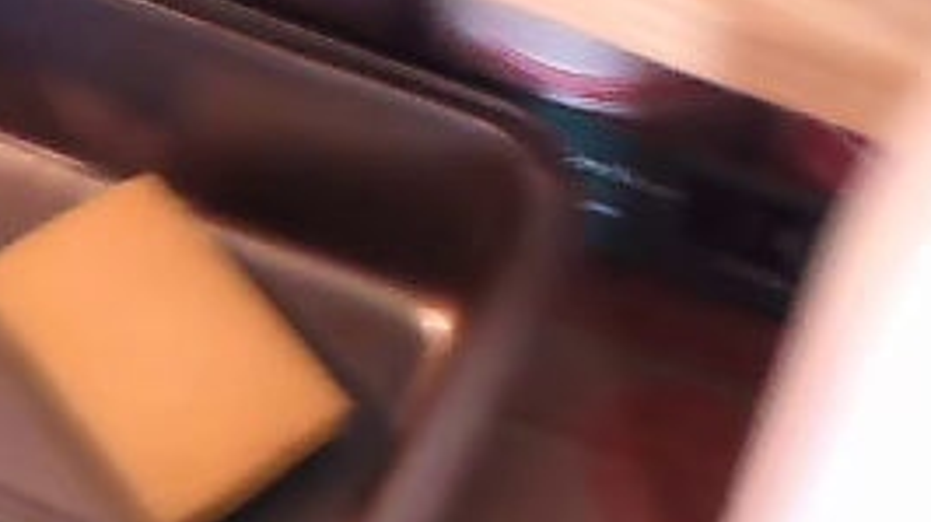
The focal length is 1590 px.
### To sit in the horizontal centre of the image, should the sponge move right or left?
right

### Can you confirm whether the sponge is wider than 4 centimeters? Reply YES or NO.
YES.

